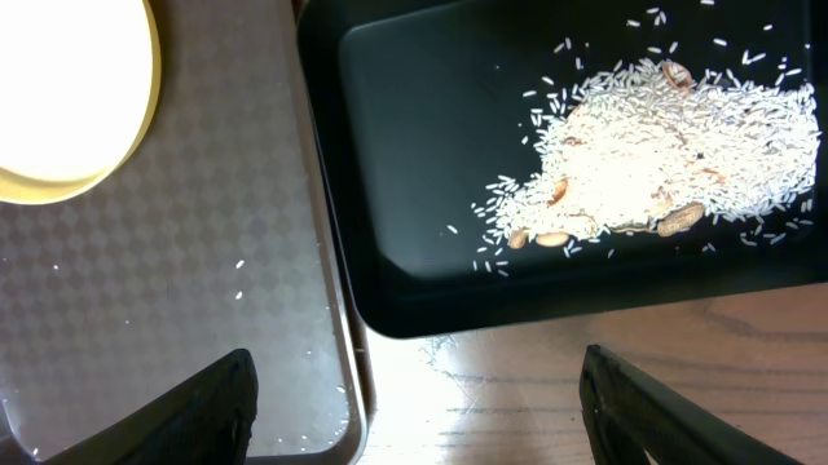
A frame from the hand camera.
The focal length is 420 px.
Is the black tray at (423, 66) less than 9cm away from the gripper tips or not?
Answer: no
